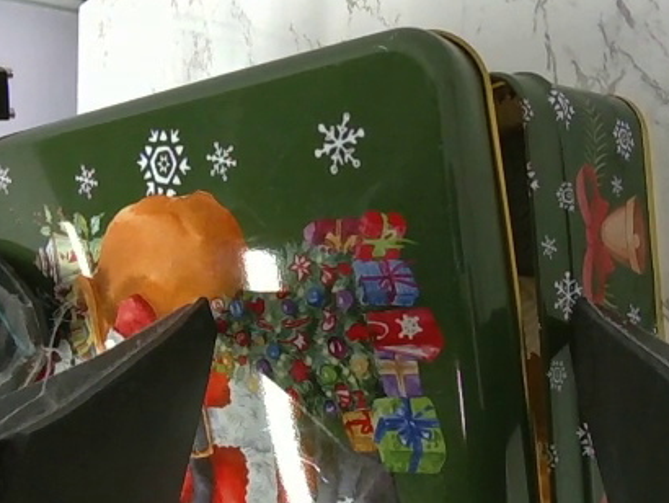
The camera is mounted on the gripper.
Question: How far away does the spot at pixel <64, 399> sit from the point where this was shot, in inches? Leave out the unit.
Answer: 3.8

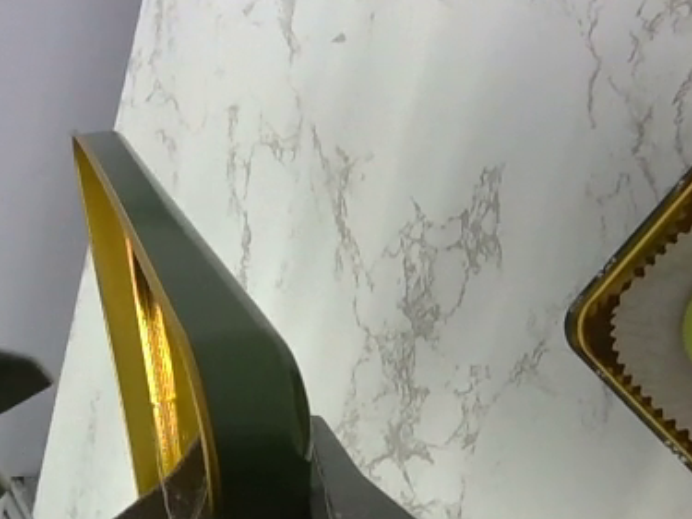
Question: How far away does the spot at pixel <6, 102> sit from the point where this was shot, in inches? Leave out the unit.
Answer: 26.4

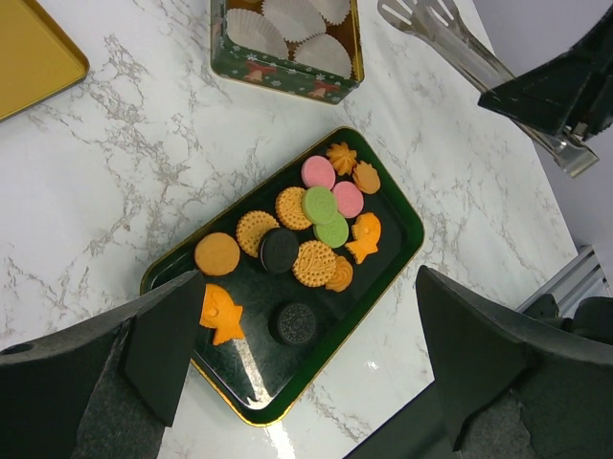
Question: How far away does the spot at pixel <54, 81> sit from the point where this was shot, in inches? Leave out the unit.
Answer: 12.7

